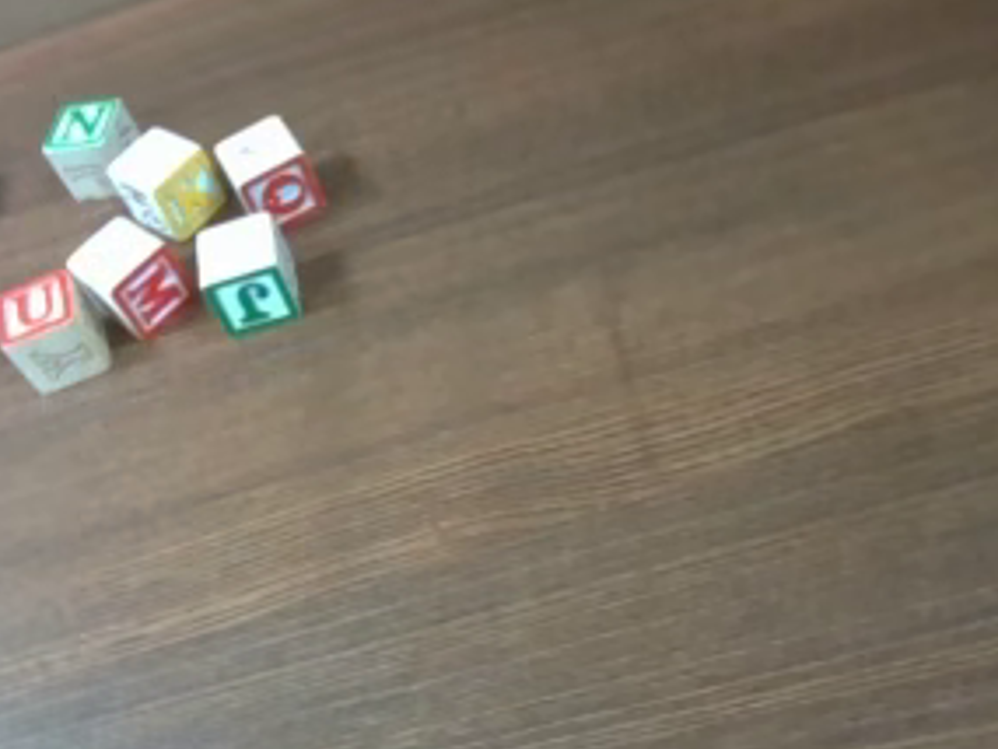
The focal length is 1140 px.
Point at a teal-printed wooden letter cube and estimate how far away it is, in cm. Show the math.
Location: (243, 257)
Opposite edges: (231, 220), (263, 328)
Size in the image = sqrt((263 - 231)**2 + (328 - 220)**2) = 113 px
Real size ~ 4.2 cm
Distance from the camera = focal length * real size / size in the image = 1140 * 4.2 / 113 = 42.4 cm
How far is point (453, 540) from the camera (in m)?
0.372
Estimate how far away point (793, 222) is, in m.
0.415
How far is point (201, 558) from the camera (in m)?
0.389
